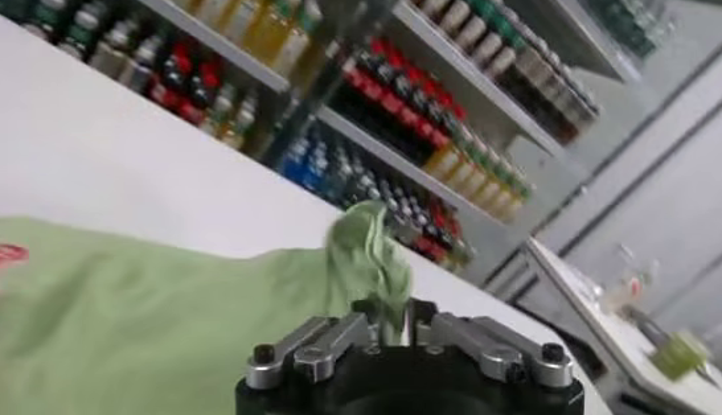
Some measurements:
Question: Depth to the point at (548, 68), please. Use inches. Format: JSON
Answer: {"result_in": 54.5}

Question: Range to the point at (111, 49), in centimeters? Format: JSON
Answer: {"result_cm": 107.1}

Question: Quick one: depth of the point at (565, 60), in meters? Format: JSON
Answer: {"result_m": 1.728}

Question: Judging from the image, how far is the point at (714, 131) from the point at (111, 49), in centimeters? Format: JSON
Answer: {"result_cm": 288.4}

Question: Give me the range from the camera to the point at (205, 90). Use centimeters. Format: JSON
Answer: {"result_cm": 117.6}

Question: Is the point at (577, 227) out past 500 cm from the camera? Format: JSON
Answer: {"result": false}

